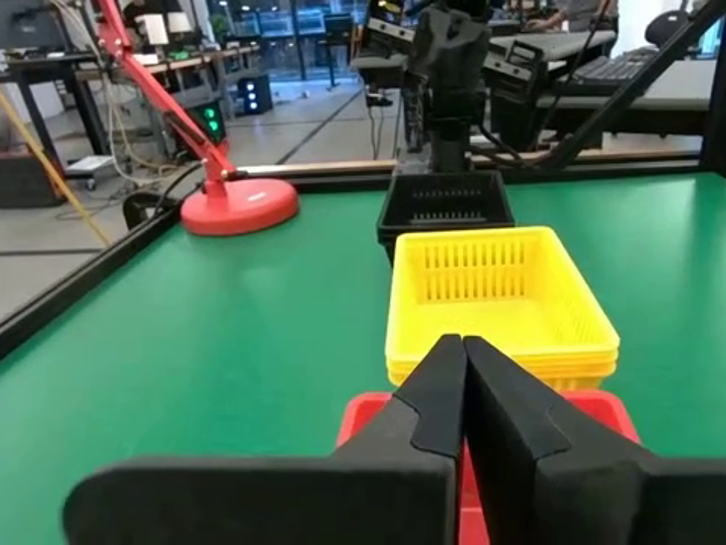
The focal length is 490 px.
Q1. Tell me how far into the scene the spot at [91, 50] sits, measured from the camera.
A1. 449.1 centimetres

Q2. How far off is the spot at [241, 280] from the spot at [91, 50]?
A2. 494.7 centimetres

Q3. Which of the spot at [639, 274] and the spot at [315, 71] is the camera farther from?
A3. the spot at [315, 71]

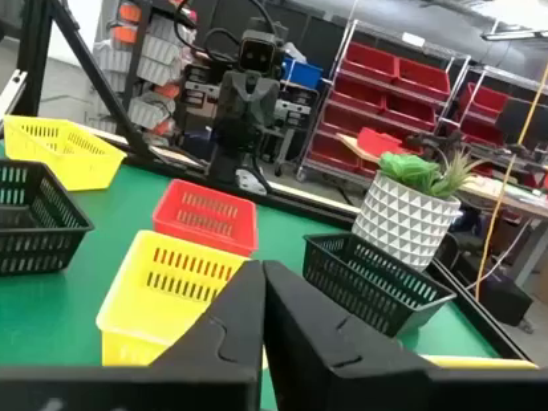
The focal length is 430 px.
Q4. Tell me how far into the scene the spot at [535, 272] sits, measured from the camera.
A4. 337.5 centimetres

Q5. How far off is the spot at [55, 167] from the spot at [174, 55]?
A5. 215.3 centimetres

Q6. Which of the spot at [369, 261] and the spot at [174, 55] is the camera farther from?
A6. the spot at [174, 55]

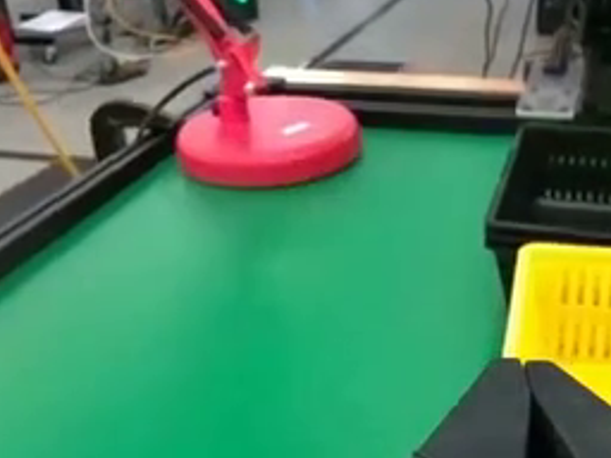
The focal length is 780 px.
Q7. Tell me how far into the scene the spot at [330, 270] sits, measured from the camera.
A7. 49.4 centimetres

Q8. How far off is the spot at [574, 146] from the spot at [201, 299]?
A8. 25.9 centimetres

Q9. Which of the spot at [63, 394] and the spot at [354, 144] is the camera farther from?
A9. the spot at [354, 144]

